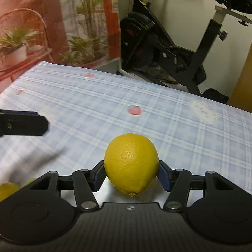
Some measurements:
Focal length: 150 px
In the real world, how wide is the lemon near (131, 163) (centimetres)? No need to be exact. approx. 5 centimetres
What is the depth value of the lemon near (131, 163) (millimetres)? approx. 112 millimetres
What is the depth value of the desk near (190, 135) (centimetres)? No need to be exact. approx. 22 centimetres
